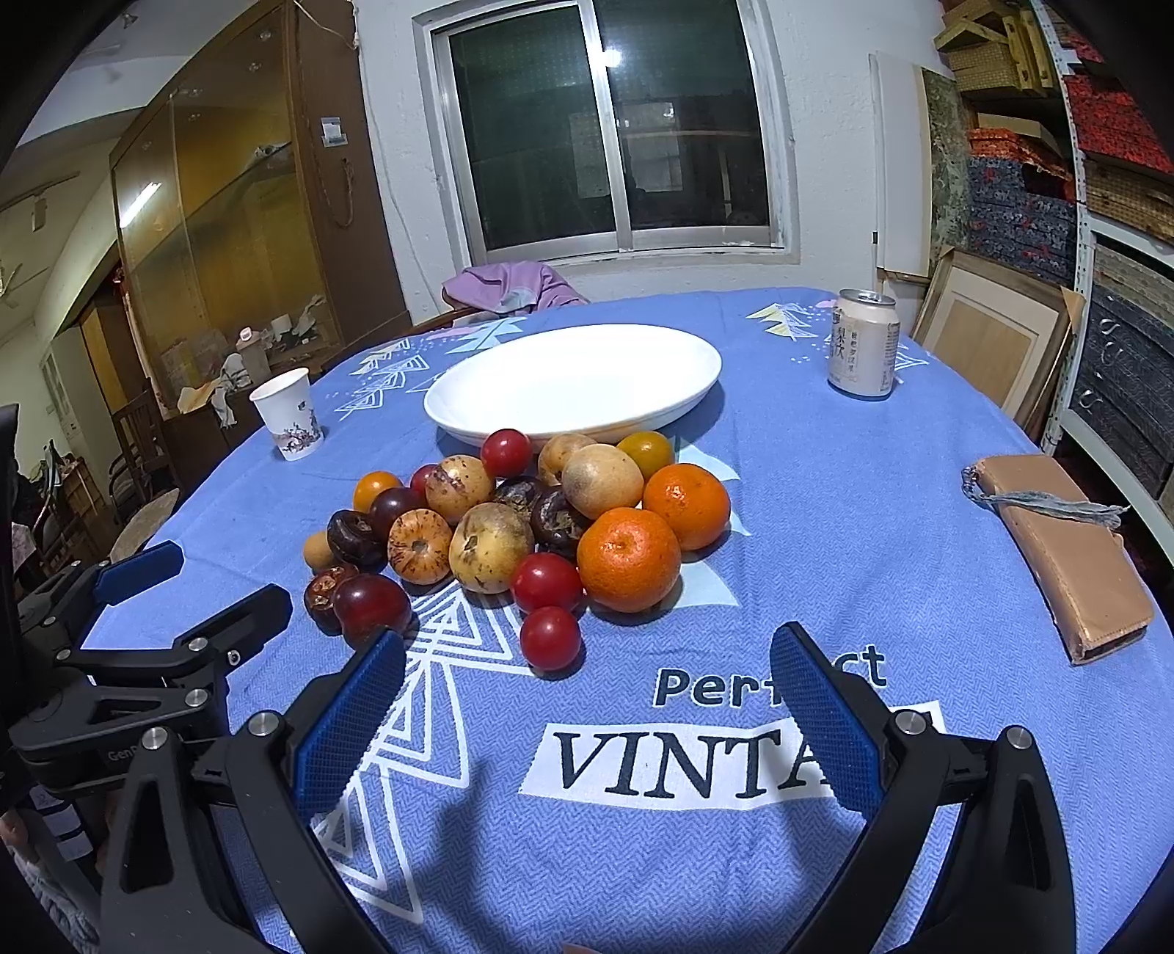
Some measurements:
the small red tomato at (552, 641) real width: 1 inch
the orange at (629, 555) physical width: 2 inches
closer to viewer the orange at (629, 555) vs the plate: the orange
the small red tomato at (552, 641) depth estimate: 7 inches
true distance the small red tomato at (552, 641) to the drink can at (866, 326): 13 inches
